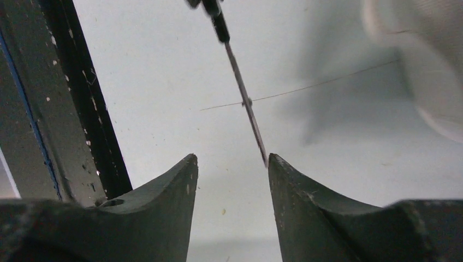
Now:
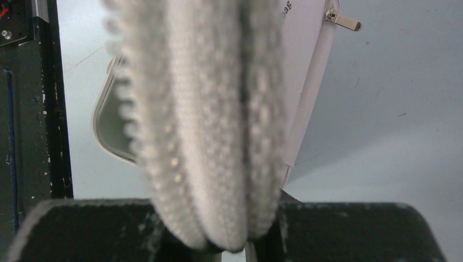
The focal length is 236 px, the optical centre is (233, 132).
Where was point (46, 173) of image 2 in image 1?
[55, 64]
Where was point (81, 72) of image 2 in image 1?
out of view
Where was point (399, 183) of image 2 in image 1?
out of view
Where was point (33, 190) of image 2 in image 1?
[45, 87]
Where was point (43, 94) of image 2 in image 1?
out of view
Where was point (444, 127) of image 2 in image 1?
out of view
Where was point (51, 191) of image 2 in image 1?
[69, 88]
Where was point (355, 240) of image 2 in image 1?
on the gripper
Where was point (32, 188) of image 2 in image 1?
[42, 83]
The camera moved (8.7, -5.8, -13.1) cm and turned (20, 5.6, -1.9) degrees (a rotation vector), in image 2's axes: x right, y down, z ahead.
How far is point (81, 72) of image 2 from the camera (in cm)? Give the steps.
Match in image 1: out of view, so can't triangulate
Depth ≈ 37.1 cm
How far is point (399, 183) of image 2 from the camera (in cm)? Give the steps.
Match in image 1: out of view, so can't triangulate
Depth ≈ 28.1 cm
